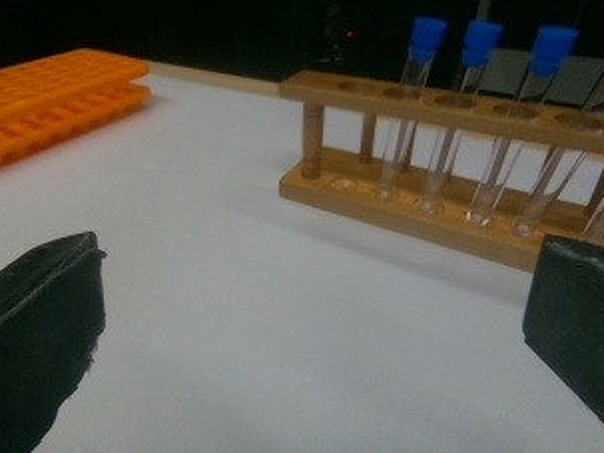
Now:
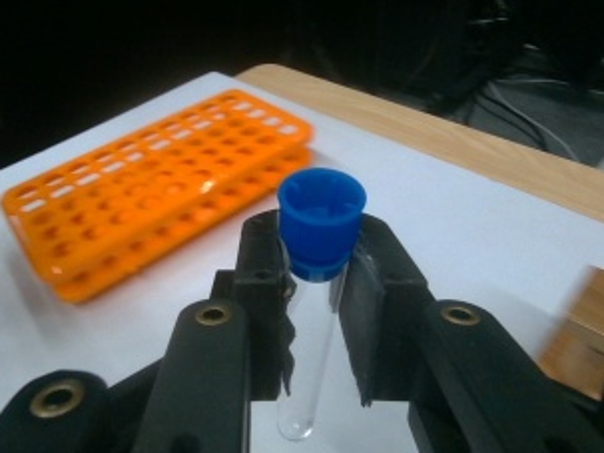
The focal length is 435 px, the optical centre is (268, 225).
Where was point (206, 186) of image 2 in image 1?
[48, 96]
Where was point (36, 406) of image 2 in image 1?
on the gripper
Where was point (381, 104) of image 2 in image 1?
[217, 77]
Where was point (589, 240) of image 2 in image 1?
[346, 123]
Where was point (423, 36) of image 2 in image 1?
[278, 71]
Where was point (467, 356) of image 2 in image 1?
on the gripper
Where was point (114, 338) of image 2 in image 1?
out of view
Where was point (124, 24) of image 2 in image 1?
out of view
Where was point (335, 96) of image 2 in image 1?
[180, 74]
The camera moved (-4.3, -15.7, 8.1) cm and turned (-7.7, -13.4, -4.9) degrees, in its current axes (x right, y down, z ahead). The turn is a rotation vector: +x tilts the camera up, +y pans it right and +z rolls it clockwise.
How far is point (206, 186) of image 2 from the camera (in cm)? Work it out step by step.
Match in image 1: (48, 96)
Lens distortion: small
With the camera's turn undone = (48, 96) rotated by (7.7, 13.4, 4.9) degrees = (170, 29)
Disparity in y = 29 - 186 = -157 px
Pixels from centre = 29 - 225 = -196 px
Depth = (focal length * move down - pixels from centre * move ahead) / disparity = (435 * (-15.7) - (-196) * 8.1) / (-157) = (-6829.5 - (-1587.6)) / (-157) = -5241.9 / (-157) = 33.4 cm
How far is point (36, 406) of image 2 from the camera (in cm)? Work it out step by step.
Match in image 1: it moves with the camera, so can't triangulate
Depth: about 5.2 cm
